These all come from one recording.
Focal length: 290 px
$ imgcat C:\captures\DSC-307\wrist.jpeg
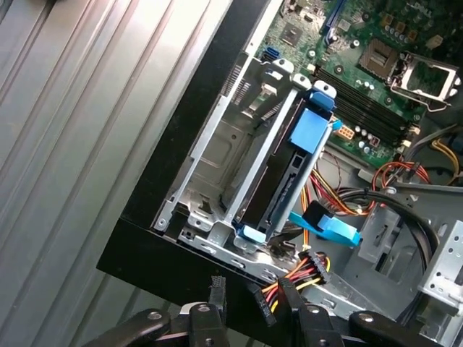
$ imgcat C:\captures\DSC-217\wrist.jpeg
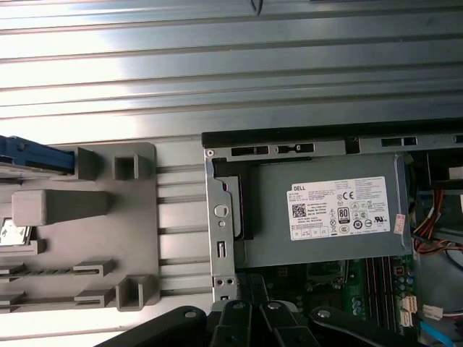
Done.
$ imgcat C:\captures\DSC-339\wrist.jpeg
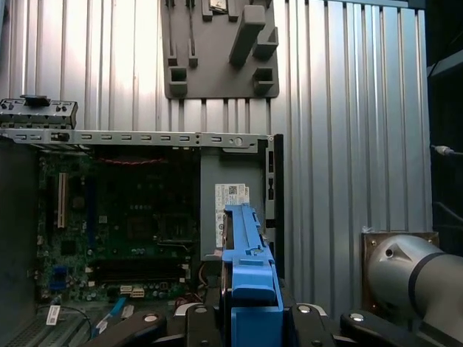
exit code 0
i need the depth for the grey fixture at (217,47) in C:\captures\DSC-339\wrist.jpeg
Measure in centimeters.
52.9

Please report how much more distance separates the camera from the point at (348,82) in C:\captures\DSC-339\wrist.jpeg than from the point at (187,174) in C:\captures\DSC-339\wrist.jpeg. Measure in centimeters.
7.8

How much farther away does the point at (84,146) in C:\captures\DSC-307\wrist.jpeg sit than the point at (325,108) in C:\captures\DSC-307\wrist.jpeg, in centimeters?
13.8

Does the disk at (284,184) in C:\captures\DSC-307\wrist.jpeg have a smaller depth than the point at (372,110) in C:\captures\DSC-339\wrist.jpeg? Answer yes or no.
yes

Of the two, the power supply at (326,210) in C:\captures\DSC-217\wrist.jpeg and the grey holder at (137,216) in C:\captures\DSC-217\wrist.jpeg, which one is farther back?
grey holder

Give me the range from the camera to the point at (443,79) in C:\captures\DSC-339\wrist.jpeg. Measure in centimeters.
124.0

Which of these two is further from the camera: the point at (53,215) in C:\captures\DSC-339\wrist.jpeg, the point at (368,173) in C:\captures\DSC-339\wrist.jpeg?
point at (368,173) in C:\captures\DSC-339\wrist.jpeg

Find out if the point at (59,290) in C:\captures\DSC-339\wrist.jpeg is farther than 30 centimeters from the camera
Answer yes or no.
yes

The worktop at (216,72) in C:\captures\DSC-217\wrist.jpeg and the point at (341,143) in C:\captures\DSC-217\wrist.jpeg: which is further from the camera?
worktop at (216,72) in C:\captures\DSC-217\wrist.jpeg

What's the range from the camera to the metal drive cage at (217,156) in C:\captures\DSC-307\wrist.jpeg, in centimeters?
35.1

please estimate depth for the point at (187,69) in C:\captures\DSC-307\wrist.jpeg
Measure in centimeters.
34.8

